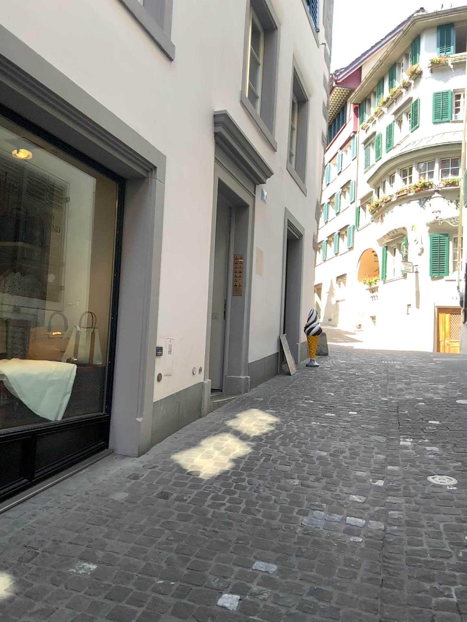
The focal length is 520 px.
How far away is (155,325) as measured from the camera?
3.94m

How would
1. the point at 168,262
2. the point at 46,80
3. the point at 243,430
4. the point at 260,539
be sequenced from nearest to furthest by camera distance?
1. the point at 260,539
2. the point at 46,80
3. the point at 168,262
4. the point at 243,430

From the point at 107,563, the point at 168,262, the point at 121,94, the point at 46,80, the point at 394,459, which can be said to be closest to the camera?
the point at 107,563

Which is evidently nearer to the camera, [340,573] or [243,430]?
[340,573]

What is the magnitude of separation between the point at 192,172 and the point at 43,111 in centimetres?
186

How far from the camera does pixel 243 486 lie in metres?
3.23

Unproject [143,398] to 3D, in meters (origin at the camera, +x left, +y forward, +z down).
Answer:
(0.67, 3.82, 0.66)

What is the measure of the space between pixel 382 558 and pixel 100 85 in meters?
3.10

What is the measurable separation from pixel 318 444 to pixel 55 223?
2.79 meters

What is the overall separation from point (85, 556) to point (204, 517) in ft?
2.18

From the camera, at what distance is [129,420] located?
3.78 m

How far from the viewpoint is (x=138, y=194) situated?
12.8ft

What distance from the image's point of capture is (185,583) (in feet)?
7.15

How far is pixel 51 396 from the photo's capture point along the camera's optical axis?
3.27 metres

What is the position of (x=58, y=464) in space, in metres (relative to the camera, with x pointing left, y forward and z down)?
(1.12, 3.31, 0.99)

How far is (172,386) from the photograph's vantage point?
4.34 m

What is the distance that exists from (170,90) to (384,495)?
3.38 m

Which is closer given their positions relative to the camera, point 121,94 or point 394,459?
point 121,94

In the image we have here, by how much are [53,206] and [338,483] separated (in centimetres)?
307

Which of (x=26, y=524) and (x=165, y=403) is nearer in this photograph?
(x=26, y=524)

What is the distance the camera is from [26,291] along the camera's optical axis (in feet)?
14.1

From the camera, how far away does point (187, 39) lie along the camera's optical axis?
4.48m

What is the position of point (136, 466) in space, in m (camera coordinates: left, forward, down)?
(0.66, 3.51, 1.06)
